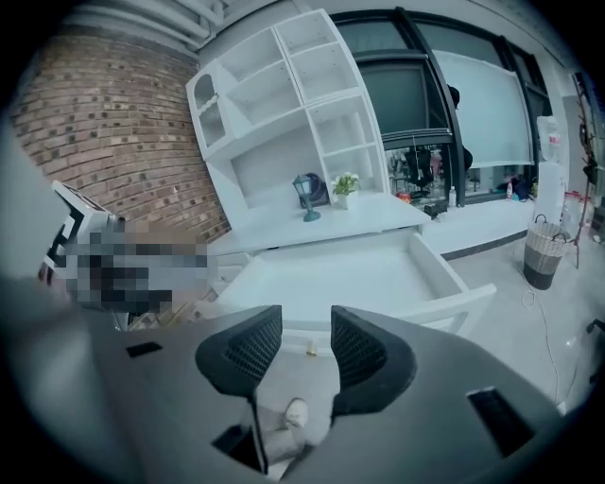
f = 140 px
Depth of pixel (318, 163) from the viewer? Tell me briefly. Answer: Around 92.7 cm.
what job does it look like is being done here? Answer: it looks like someone is opening or closing a desk drawer.
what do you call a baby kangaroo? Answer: a joey
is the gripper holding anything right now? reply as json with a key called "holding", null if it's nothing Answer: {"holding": null}
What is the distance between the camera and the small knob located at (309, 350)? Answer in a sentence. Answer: The small knob located at (309, 350) sits about 21.0 cm away.
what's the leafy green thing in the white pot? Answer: it's a small potted plant.
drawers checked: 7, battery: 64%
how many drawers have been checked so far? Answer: 7 drawers have been checked so far.
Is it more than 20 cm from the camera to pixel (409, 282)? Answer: Yes
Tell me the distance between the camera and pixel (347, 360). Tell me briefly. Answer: Close to 7.6 cm.
